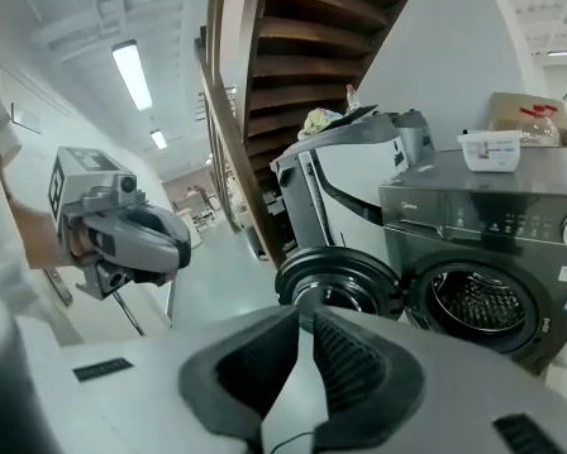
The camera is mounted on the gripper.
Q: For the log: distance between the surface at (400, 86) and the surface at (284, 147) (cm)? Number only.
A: 126
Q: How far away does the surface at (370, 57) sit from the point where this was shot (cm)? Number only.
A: 129
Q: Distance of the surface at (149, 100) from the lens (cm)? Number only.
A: 179
